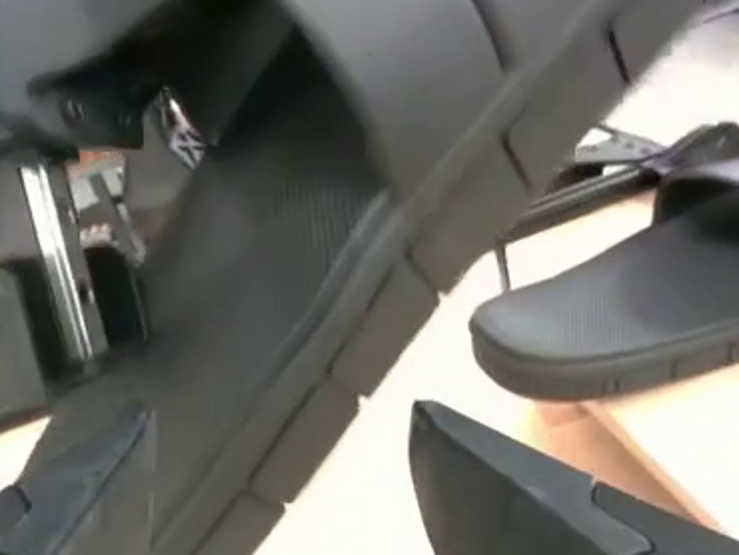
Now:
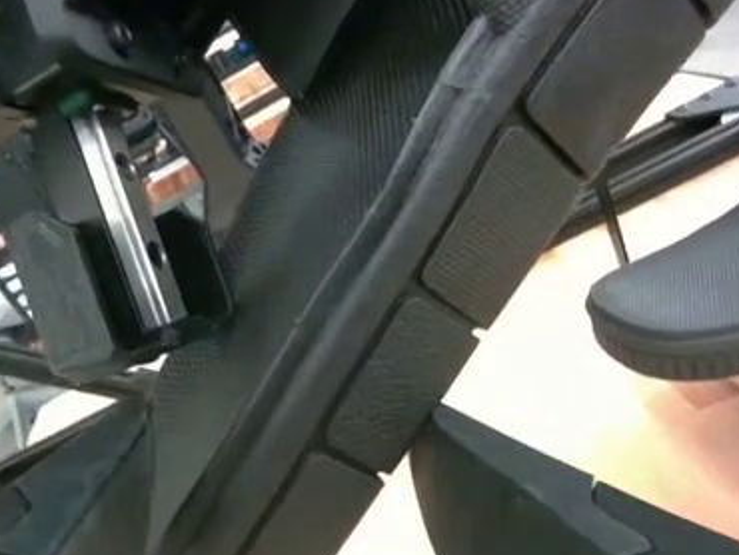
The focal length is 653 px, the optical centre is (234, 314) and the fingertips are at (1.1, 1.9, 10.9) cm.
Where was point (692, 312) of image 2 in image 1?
[560, 340]
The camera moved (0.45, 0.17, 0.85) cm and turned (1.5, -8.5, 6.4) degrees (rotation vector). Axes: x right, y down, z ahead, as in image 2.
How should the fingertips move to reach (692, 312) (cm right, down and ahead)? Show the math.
In image 1: (560, 340)
Lens distortion: small
With the camera's turn undone = (560, 340) rotated by (-1.5, 8.5, -6.4) degrees = (694, 315)
Parallax in y = 315 − 312 = 3 px, too small to triangulate
Estimated depth ≈ 27.4 cm
Right of the camera ≈ 19.5 cm
Down from the camera ≈ -0.1 cm
Offset = (right, down, depth) − fingertips = (19.5, -0.1, 27.4) − (1.1, 1.9, 10.9) = (18.4, -2.0, 16.5) cm
Would closing now pinch that exact spot? no
